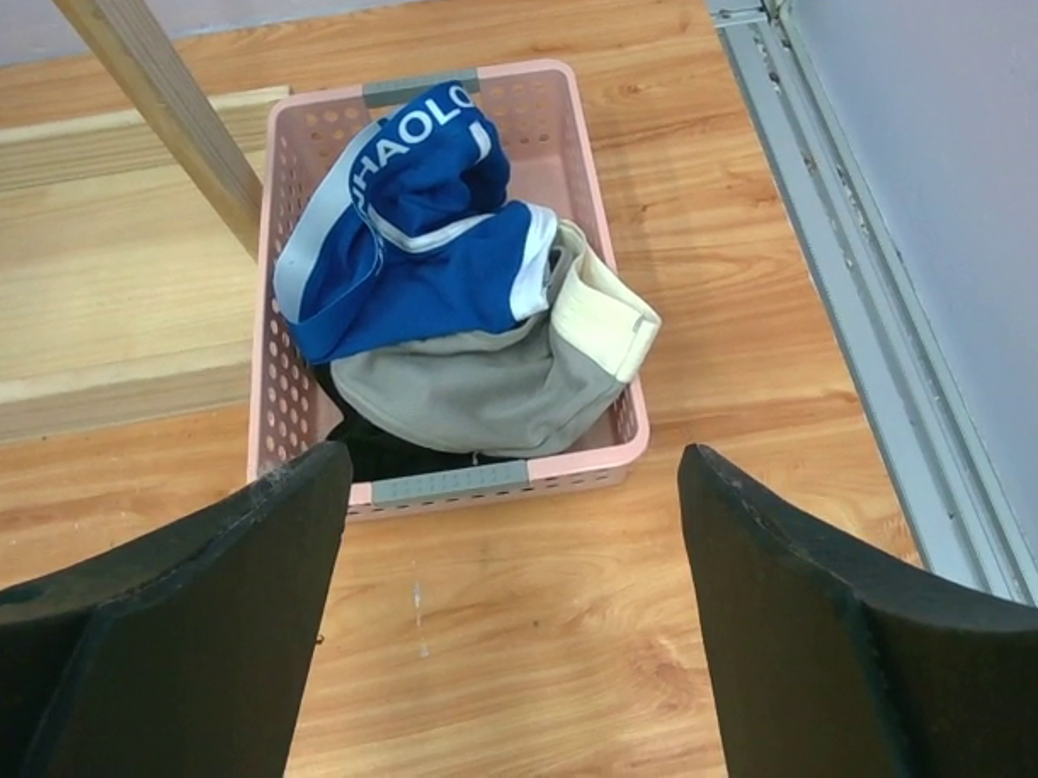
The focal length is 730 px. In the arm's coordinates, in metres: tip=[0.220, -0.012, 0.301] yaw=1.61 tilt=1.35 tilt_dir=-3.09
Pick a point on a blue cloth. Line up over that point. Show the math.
Blue cloth: pixel (412, 259)
Where the gripper would land: (565, 646)
Gap right in the image ≈ -0.085 m
Gap up in the image ≈ 0.208 m
Image right, in the arm's axes = (cos(yaw), sin(yaw)) = (cos(1.61), sin(1.61)) = (-0.039, 0.999)
Image up, in the arm's axes = (-sin(yaw), cos(yaw)) = (-0.999, -0.039)
Move = gap right * image right + gap up * image up = -0.085 * (-0.039, 0.999) + 0.208 * (-0.999, -0.039) = (-0.204, -0.093) m
New position = tip + move = (0.220, -0.012) + (-0.204, -0.093) = (0.016, -0.105) m
Length of the move = sqrt((-0.204)^2 + (-0.093)^2) = 0.224 m
Lined up before the move (within 0.02 m)? 0.224 >= 0.02, so no
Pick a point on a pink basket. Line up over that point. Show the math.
Pink basket: pixel (526, 96)
Where the gripper would land: (565, 646)
Gap right in the image ≈ -0.020 m
Gap up in the image ≈ 0.356 m
Image right, in the arm's axes = (cos(yaw), sin(yaw)) = (cos(1.61), sin(1.61)) = (-0.039, 0.999)
Image up, in the arm's axes = (-sin(yaw), cos(yaw)) = (-0.999, -0.039)
Move = gap right * image right + gap up * image up = -0.020 * (-0.039, 0.999) + 0.356 * (-0.999, -0.039) = (-0.355, -0.034) m
New position = tip + move = (0.220, -0.012) + (-0.355, -0.034) = (-0.135, -0.046) m
Length of the move = sqrt((-0.355)^2 + (-0.034)^2) = 0.357 m
Lined up before the move (within 0.02 m)? 0.357 >= 0.02, so no
